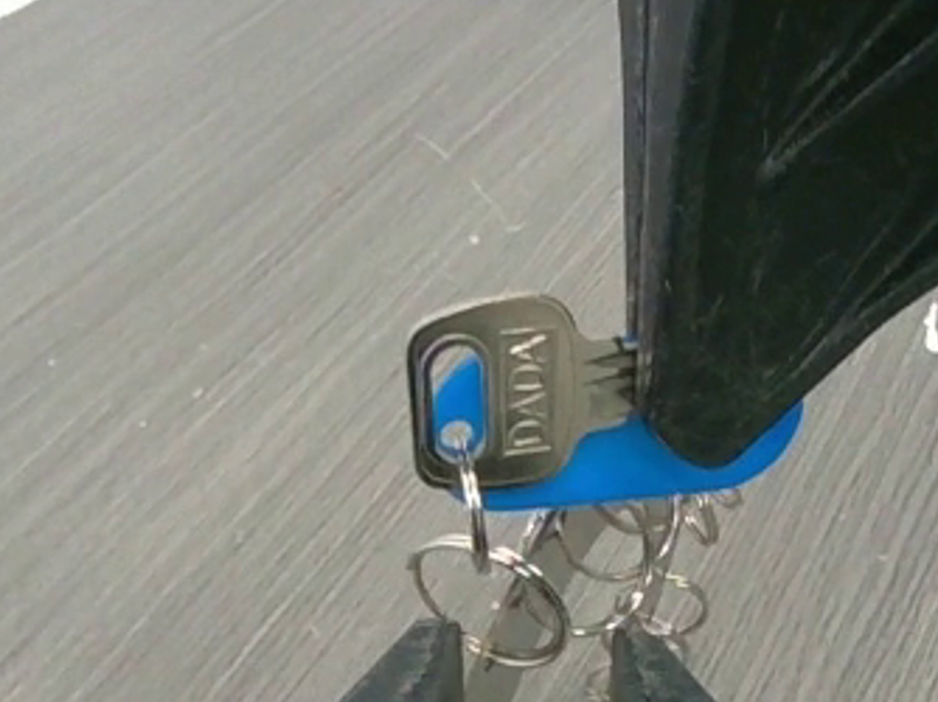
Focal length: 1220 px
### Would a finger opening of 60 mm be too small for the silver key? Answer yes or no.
no

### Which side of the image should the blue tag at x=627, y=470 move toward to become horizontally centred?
left

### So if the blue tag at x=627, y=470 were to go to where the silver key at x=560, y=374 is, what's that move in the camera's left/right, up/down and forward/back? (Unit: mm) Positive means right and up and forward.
-8, 11, -9

